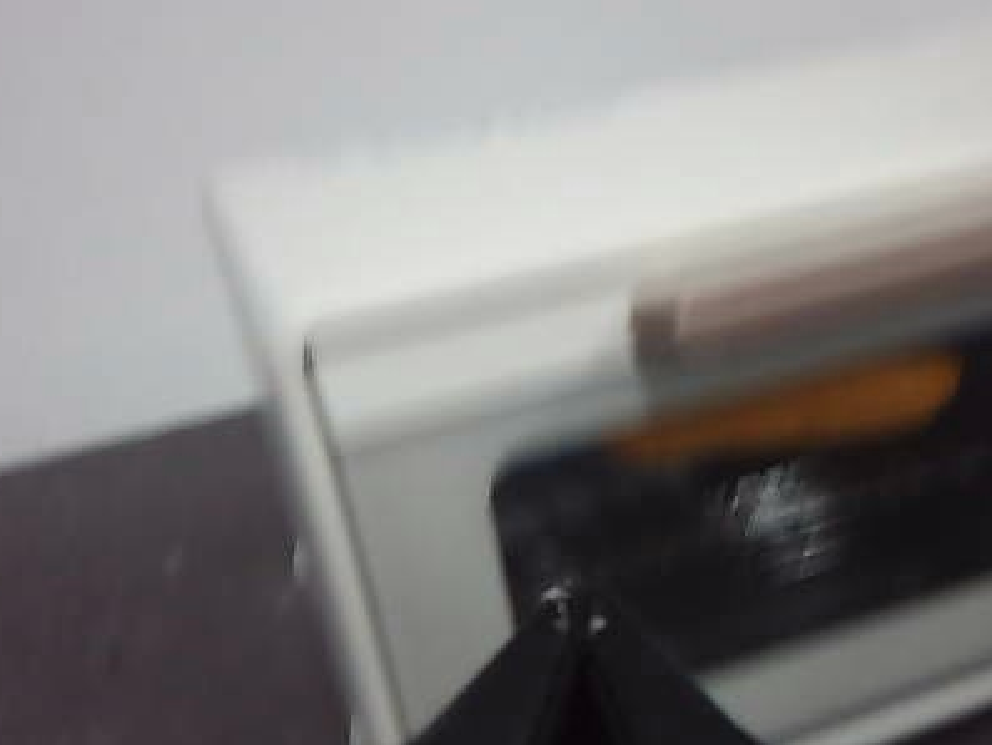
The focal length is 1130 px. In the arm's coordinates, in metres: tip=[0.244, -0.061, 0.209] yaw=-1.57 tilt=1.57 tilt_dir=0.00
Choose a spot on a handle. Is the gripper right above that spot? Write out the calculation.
Handle: at (691, 315)
Spot straight below the gripper: below the picture
Gap right in the picture ≈ 0.024 m
Gap up in the picture ≈ 0.132 m
Picture right, in the arm's axes = (cos(yaw), sin(yaw)) = (cos(-1.57), sin(-1.57)) = (0.001, -1.000)
Picture up, in the arm's axes = (-sin(yaw), cos(yaw)) = (1.000, 0.001)
Move = gap right · picture right + gap up · picture up = 0.024 · (0.001, -1.000) + 0.132 · (1.000, 0.001) = (0.132, -0.024) m
New position = tip + move = (0.244, -0.061) + (0.132, -0.024) = (0.376, -0.085) m
Length of the move = √(0.132² + (-0.024)²) = 0.134 m
Lined up (within 0.02 m)? 0.134 ≥ 0.02, so no
